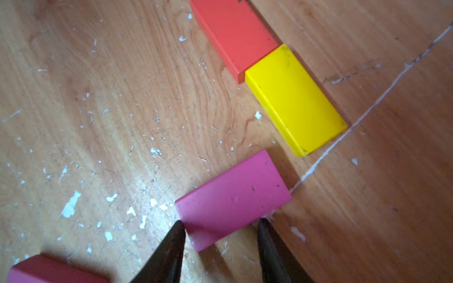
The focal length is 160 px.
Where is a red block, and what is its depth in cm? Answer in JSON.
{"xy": [232, 33], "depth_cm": 10.5}
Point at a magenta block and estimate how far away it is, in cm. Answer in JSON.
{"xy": [232, 198], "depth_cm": 8.9}
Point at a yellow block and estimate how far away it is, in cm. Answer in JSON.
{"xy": [291, 98], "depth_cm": 9.4}
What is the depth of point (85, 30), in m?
0.143
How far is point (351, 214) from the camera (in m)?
0.095
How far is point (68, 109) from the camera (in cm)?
13.5
